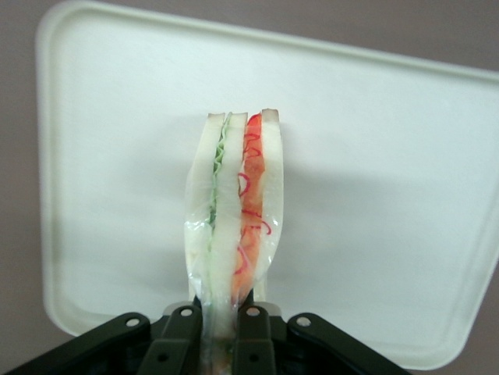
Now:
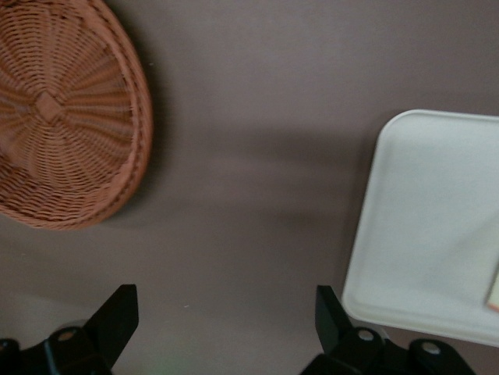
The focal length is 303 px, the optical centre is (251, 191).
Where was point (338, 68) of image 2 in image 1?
out of view
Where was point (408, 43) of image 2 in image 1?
out of view
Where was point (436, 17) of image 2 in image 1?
out of view
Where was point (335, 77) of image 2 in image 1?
out of view
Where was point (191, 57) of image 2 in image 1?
out of view
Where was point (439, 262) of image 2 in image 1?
[174, 247]
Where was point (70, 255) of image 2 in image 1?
out of view
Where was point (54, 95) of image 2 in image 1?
out of view
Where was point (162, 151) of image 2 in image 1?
out of view
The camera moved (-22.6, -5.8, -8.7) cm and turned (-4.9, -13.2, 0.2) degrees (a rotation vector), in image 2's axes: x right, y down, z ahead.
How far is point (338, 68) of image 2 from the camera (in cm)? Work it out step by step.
Match in image 1: out of view, so can't triangulate
Depth by eye ≈ 30.6 cm
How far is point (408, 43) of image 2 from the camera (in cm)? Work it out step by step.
Match in image 1: out of view, so can't triangulate
Depth by eye ≈ 28.8 cm
